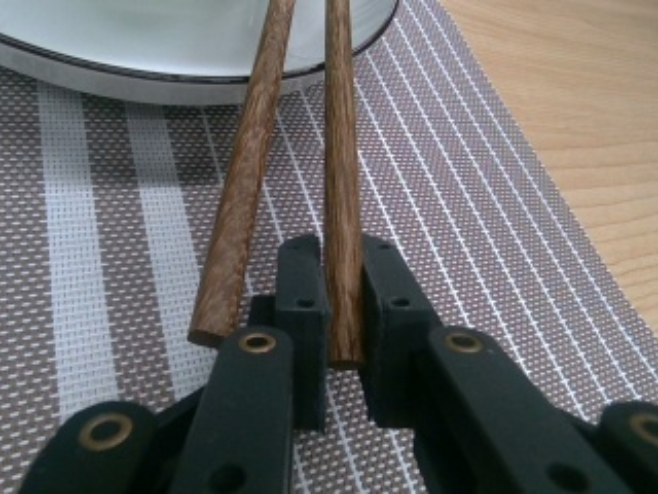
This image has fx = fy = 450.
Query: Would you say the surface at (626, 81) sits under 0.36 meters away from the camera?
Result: Yes
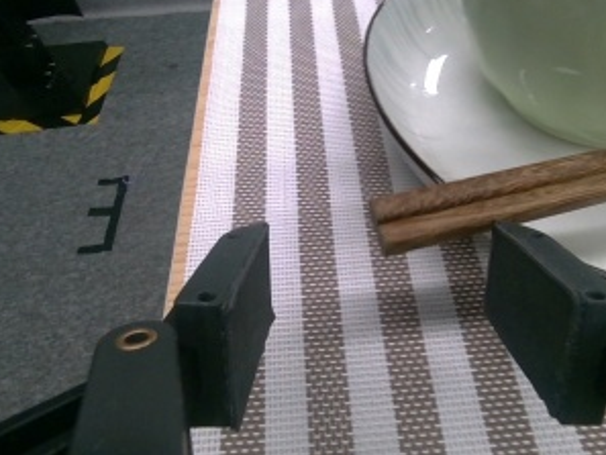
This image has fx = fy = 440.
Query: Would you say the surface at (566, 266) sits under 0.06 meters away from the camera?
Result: No
